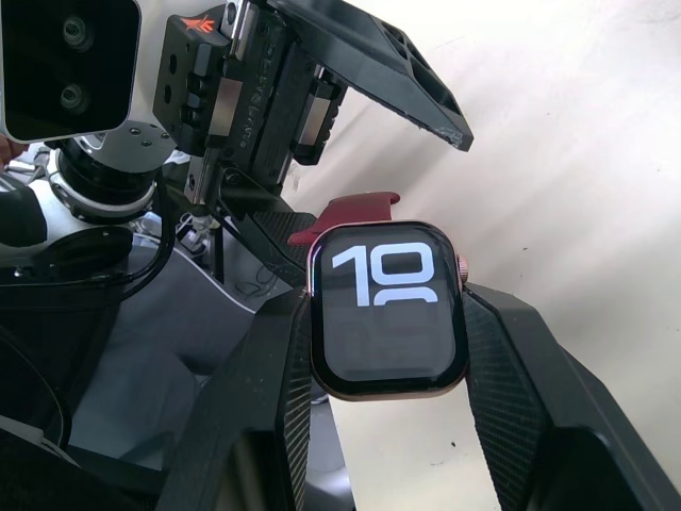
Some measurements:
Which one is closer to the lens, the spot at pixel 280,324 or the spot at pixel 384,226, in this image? the spot at pixel 280,324
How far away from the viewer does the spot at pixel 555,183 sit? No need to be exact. 186 millimetres
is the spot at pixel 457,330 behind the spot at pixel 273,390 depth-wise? yes
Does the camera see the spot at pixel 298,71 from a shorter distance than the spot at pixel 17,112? no
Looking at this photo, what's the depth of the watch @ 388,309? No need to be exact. 92 millimetres
